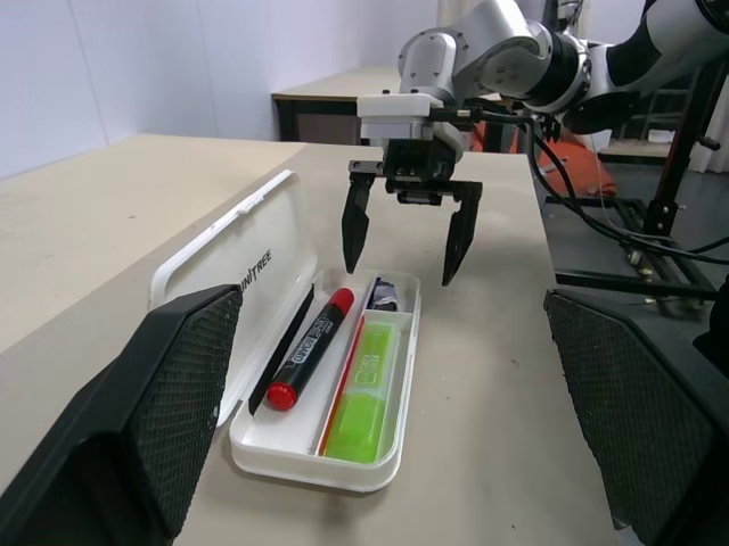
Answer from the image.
Where along the depth axis is the surface at x=627, y=100, counting from the camera? -> 38.9 cm.
Distance from the surface at x=399, y=271 to the surface at x=702, y=365? -> 35.5 cm.
Please compare the surface at x=383, y=134 and the surface at x=42, y=448 and say which is nearer to the camera. -> The surface at x=42, y=448.
What depth would a depth sensor at the camera report for the surface at x=702, y=365? -> 6.4 cm.
depth from camera for the surface at x=567, y=320 -> 9.4 cm.
What's the straight distance from the surface at x=42, y=448 over to the surface at x=383, y=134? -> 28.6 cm.
